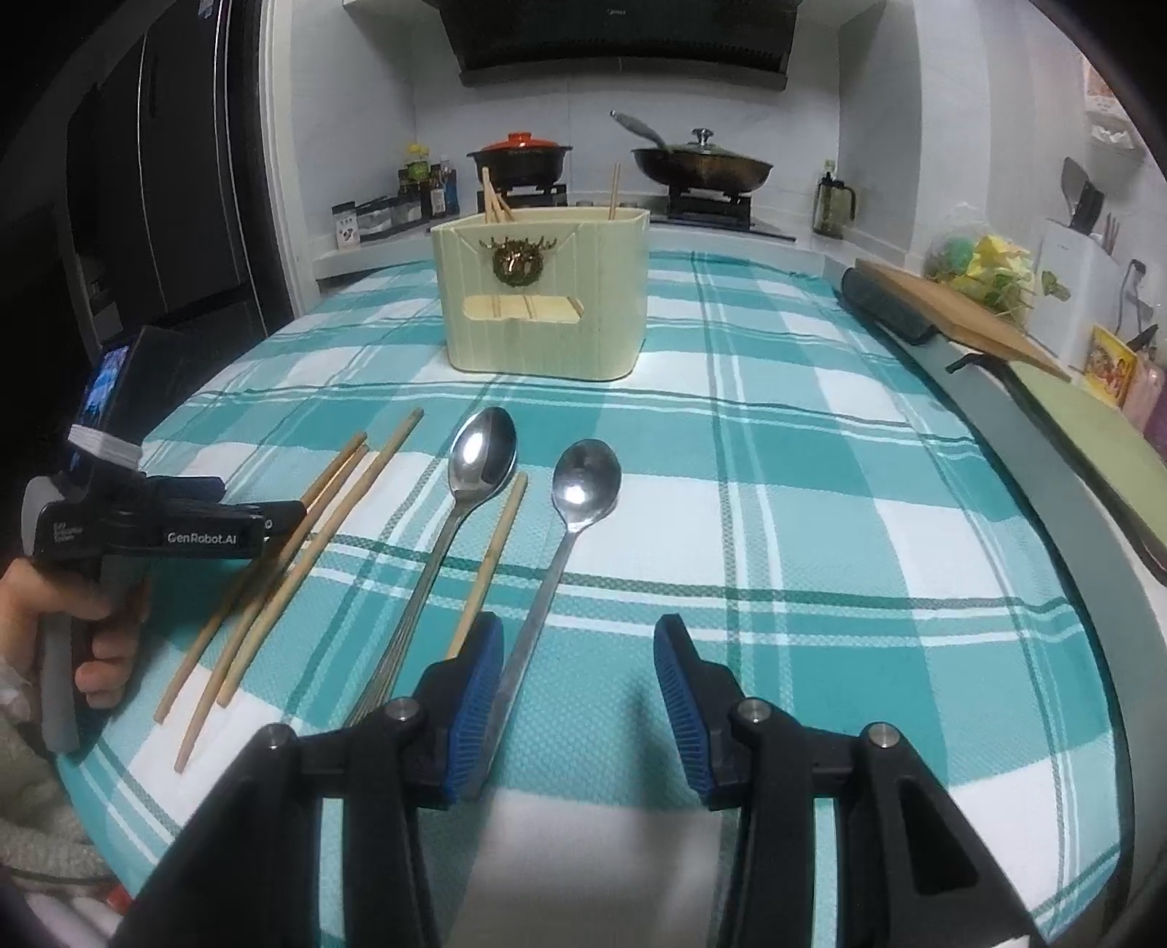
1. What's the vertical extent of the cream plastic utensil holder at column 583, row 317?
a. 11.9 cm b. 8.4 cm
a
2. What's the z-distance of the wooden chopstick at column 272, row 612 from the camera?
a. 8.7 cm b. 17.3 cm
b
